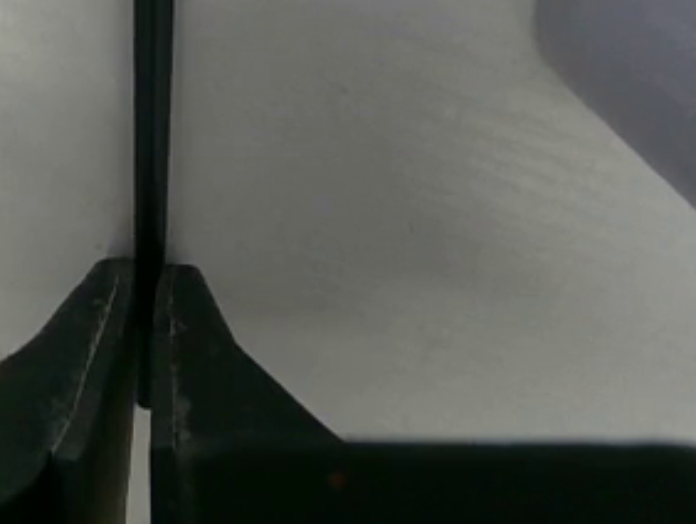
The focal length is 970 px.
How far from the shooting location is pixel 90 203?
13.7 centimetres

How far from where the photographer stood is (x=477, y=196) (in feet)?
0.49

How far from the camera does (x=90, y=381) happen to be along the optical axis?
94mm

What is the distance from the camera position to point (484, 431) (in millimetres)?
177

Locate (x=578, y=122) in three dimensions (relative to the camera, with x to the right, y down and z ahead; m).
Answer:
(0.033, -0.020, 0.145)

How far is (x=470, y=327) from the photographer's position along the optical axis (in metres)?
0.16

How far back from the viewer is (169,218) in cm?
14.1

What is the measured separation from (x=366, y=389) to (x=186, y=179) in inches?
2.00

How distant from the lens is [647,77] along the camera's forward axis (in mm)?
108

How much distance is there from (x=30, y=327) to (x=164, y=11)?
2.20 inches

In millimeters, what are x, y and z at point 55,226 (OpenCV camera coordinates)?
(-43, -5, 138)

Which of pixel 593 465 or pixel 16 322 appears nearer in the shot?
pixel 593 465

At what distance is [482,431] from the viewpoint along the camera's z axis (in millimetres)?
177

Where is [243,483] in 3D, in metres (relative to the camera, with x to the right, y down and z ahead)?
(-0.004, 0.008, 0.034)

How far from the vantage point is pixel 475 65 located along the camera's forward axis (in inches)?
5.38

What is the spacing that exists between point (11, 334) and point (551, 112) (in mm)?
88

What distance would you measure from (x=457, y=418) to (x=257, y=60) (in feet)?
0.25

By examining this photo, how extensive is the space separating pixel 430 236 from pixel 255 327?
31mm
